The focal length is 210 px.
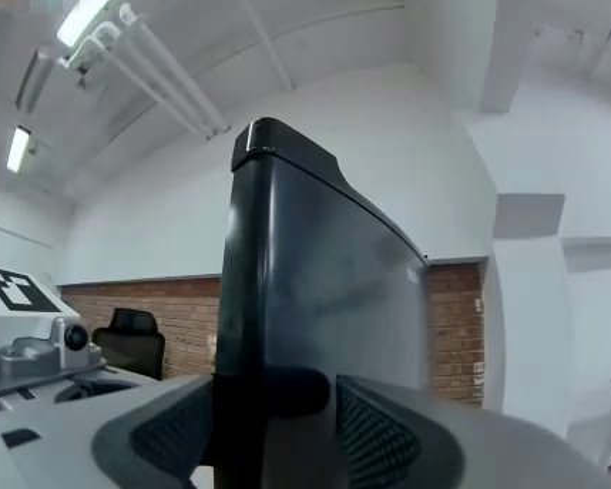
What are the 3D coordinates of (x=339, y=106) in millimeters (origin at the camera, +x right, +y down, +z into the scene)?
(278, -1046, 1526)

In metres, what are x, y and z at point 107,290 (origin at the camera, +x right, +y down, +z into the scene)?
(-2.324, 0.486, 1.869)

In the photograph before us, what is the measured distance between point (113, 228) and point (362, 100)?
114.47 inches

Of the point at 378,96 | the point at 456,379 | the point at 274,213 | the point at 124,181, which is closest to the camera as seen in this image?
the point at 274,213

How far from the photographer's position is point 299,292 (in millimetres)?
99

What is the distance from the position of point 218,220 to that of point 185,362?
3.574 ft

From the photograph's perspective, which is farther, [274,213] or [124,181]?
[124,181]

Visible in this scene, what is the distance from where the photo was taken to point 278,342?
85 mm

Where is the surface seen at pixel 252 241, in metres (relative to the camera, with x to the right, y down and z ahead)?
(-0.024, -0.002, 0.095)

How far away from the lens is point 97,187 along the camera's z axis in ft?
8.70

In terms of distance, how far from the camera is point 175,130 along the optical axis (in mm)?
2075

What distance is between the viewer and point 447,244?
99.2cm

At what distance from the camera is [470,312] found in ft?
3.16

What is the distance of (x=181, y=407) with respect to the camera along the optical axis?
0.178ft

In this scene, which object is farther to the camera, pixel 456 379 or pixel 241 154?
pixel 456 379

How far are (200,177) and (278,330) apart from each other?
6.443ft

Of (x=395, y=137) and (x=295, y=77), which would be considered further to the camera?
(x=295, y=77)

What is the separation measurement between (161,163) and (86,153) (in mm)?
1636

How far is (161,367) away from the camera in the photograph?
1.16m

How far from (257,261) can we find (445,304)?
1.22 meters

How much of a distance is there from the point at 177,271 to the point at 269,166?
1642mm

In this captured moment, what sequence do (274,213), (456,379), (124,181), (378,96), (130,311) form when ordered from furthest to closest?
1. (124,181)
2. (378,96)
3. (130,311)
4. (456,379)
5. (274,213)

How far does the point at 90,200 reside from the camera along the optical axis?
267.5 centimetres
